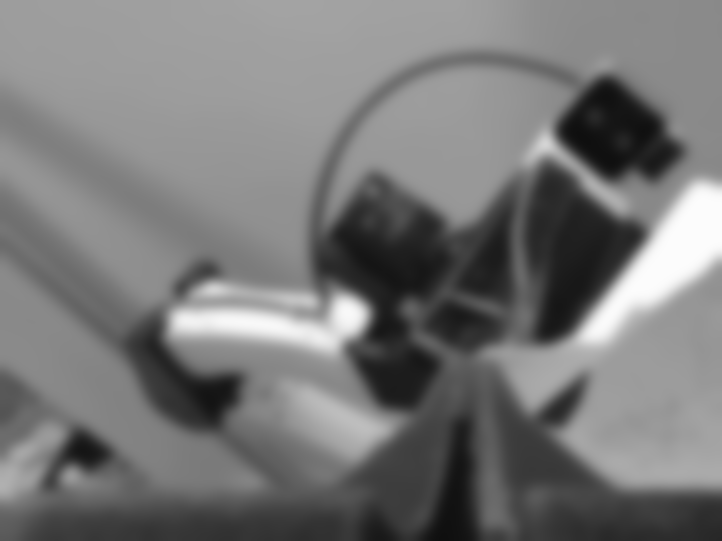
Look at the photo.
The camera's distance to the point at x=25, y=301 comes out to eight hundred ninety-eight millimetres.
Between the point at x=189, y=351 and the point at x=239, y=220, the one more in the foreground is the point at x=189, y=351.
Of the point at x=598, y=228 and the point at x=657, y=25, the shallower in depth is the point at x=598, y=228.
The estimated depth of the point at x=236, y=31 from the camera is seven hundred twelve millimetres.
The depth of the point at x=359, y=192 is three hundred eighty-three millimetres.
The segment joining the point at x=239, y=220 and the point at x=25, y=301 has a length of three hundred four millimetres.
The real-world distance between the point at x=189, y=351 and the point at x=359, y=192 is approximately two hundred twenty-four millimetres.
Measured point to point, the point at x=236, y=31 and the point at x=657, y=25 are four hundred forty-five millimetres apart.
